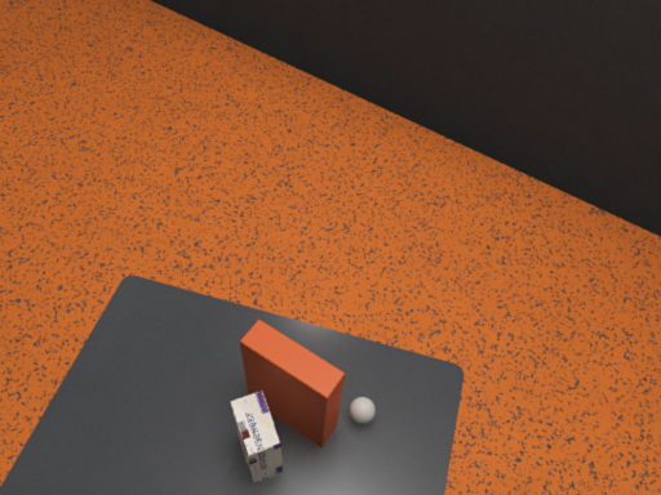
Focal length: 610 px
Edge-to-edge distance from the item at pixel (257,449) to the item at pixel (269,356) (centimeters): 1.2 centimetres
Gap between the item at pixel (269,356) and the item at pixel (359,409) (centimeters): 1.6 centimetres
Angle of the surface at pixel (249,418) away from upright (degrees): 90 degrees
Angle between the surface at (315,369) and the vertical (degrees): 90 degrees
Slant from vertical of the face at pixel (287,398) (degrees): 0 degrees
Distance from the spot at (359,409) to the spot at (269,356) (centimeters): 14.0 centimetres
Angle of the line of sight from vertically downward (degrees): 36 degrees
